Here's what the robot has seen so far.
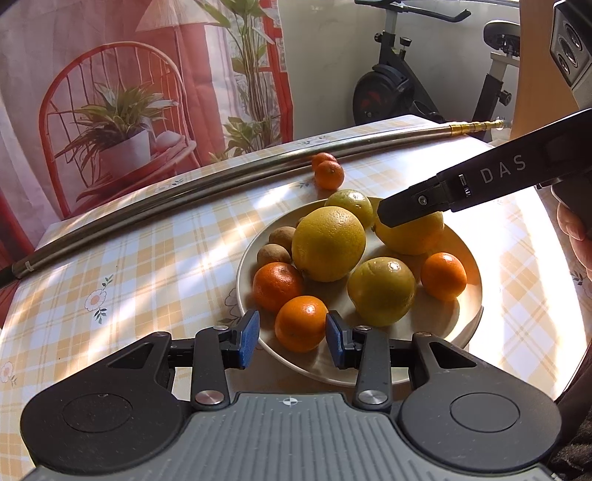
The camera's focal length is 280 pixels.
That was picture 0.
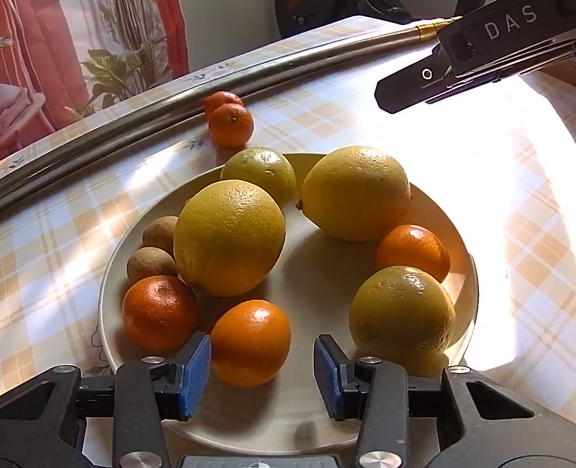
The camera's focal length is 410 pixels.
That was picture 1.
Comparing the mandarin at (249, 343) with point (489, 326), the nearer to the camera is the mandarin at (249, 343).
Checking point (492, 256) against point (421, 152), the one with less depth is point (492, 256).
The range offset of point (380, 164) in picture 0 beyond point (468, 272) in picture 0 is 204 mm.
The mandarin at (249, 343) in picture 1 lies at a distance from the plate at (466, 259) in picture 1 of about 122 mm.
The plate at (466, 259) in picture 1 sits 197 mm from the camera.
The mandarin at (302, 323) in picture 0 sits 144 mm from the camera.
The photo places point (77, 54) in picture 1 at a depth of 705 mm.
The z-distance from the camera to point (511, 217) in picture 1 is 253 mm.
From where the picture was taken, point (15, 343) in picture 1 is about 208 mm away.
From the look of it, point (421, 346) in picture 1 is 152 mm from the camera.
